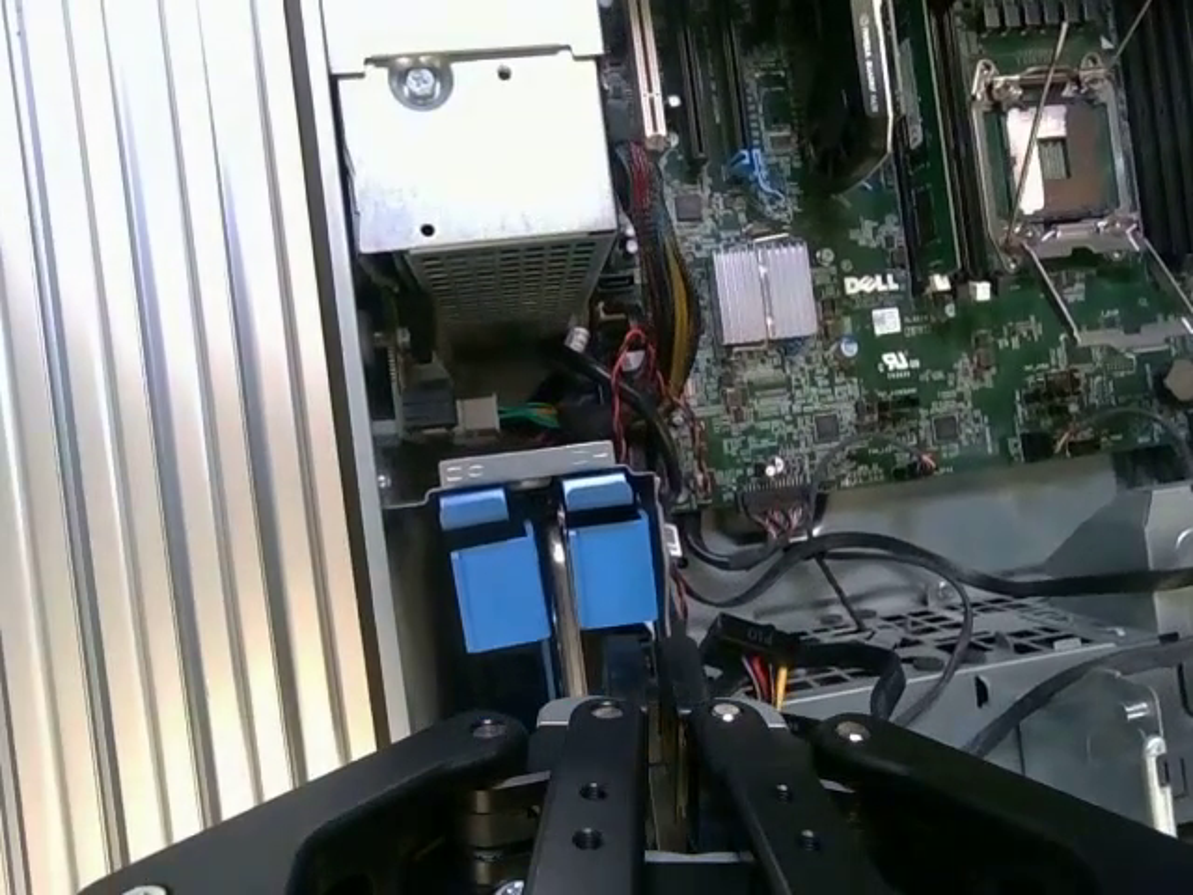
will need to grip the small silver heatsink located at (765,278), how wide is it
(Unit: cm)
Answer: 4.4 cm.
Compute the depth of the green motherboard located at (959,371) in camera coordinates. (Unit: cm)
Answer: 34.7 cm.
